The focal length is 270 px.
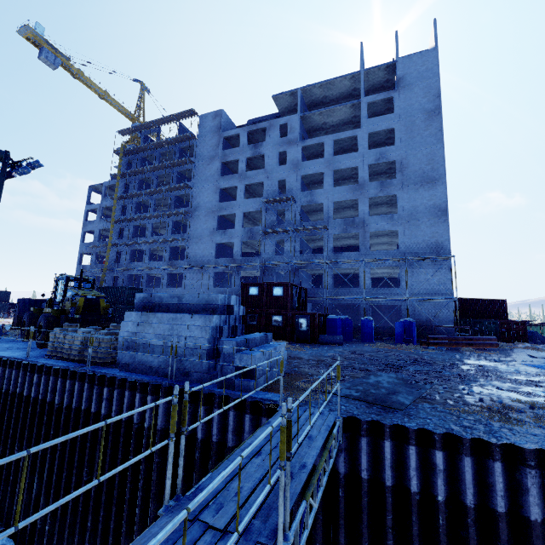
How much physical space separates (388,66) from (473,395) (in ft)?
125

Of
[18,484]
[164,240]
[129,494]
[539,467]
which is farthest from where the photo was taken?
[164,240]

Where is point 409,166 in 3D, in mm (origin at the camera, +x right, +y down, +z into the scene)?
(14882, -11544, 29672)

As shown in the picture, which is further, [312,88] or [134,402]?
[312,88]

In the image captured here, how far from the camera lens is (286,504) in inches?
117

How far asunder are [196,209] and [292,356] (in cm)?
3055

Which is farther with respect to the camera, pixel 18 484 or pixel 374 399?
pixel 18 484

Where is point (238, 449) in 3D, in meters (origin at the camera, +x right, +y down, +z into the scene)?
(-0.60, 3.09, 4.76)

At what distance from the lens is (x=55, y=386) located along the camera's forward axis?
10.6 metres

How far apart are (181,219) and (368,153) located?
1056 inches

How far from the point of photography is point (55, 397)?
414 inches

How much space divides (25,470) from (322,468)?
13.7 feet

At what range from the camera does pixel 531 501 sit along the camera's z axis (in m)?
5.10

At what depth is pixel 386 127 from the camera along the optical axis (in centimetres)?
3127

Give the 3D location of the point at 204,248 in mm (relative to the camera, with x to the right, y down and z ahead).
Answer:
(-9487, -3401, 38188)

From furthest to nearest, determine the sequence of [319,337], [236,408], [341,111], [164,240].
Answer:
[164,240] → [341,111] → [319,337] → [236,408]

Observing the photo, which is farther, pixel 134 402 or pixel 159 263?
pixel 159 263

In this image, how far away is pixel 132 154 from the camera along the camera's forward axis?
46.5 meters

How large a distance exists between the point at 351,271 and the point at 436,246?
34.3 ft

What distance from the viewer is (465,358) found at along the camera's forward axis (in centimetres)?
1744

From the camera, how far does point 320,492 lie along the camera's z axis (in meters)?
4.44

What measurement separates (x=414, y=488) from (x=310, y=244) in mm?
33999

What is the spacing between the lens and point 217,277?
127 ft
